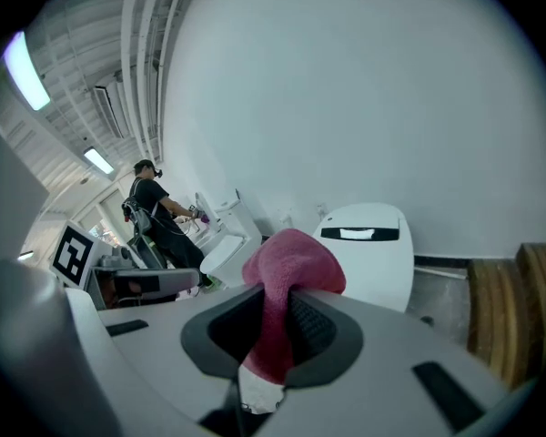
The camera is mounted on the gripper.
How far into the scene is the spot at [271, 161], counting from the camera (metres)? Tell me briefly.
About 0.916 m from the camera.
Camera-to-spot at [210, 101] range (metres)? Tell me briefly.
0.900 m, roughly.
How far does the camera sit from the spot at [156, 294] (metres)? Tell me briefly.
0.125 m.
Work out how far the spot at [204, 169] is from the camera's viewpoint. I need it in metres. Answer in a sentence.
That's 1.690 m.
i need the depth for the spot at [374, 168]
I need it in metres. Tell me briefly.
0.525 m.
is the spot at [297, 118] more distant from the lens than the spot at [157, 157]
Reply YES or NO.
NO
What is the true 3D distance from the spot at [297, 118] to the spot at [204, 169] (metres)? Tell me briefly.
1.502 m or so.
